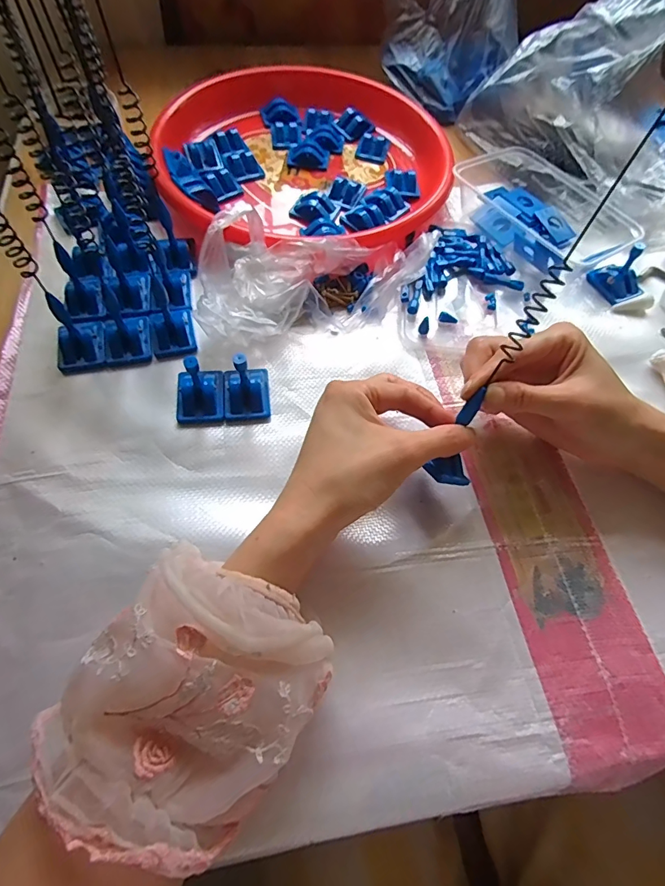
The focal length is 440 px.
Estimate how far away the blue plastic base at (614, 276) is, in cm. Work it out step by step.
Edges: (586, 280), (644, 246)
Actual size ≈ 6.1 cm
Size in pixels = √((644 − 586)² + (280 − 246)²) = 67 px
Depth = focal length × actual size ÷ size in pixels = 440 × 6.1 ÷ 67 = 40.1 cm
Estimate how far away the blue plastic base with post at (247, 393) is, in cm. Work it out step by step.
Edges: (241, 354), (243, 424)
Actual size ≈ 5.1 cm
Size in pixels = √((243 − 241)² + (424 − 354)²) = 70 px
Depth = focal length × actual size ÷ size in pixels = 440 × 5.1 ÷ 70 = 32.1 cm
